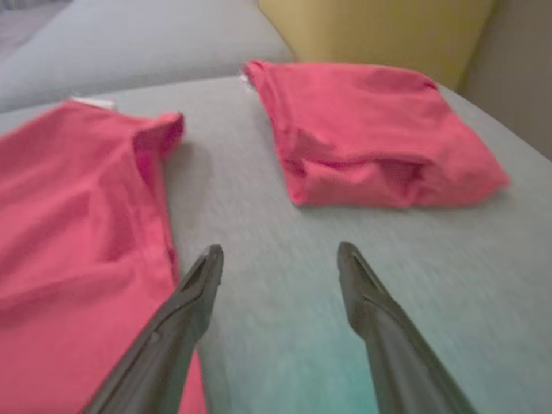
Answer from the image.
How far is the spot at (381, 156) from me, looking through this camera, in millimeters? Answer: Approximately 172 millimeters.
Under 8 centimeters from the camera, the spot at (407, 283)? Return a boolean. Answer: false
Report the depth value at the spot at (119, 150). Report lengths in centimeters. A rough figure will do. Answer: Depth: 16 centimeters.
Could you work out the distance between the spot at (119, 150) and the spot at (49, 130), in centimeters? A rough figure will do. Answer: Close to 7 centimeters.
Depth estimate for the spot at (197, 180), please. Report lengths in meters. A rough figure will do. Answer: 0.20 meters.
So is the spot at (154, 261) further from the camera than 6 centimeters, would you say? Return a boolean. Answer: true
